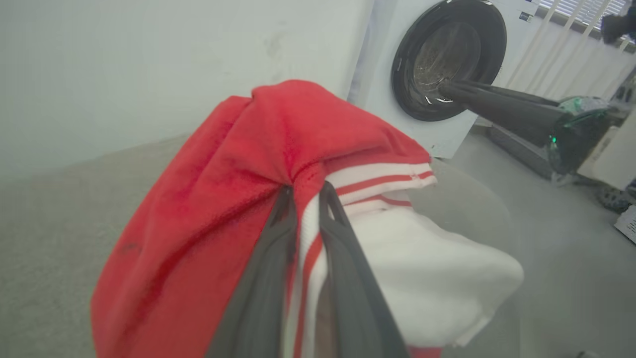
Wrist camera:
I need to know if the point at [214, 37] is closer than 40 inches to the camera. Yes.
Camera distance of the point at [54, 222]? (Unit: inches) 7.9 inches.
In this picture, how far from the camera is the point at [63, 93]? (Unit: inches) 14.0 inches.
